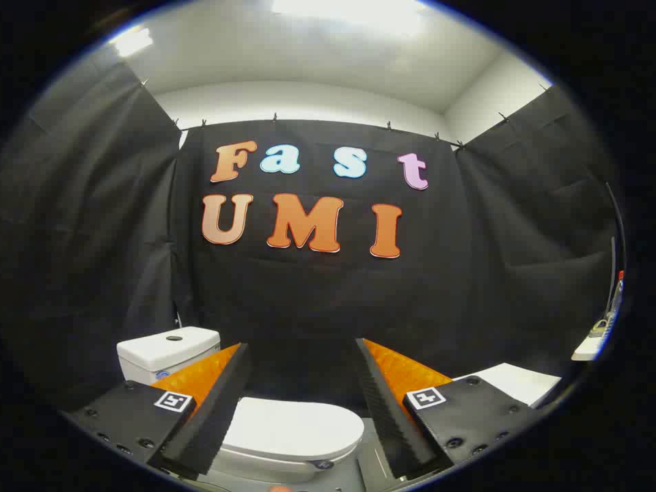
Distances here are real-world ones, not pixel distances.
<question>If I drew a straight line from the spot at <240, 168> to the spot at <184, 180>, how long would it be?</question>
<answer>Approximately 38.1 centimetres.</answer>
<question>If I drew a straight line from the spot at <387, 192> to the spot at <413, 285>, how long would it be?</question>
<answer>Approximately 62.1 centimetres.</answer>
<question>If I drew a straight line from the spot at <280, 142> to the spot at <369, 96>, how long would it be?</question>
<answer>Approximately 106.8 centimetres.</answer>
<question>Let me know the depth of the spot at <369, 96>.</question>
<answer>Roughly 153.4 centimetres from the viewpoint.</answer>
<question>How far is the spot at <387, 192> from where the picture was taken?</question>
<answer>The camera is 123.8 centimetres from the spot at <387, 192>.</answer>
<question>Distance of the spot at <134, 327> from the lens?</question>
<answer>Estimated at 80.6 centimetres.</answer>
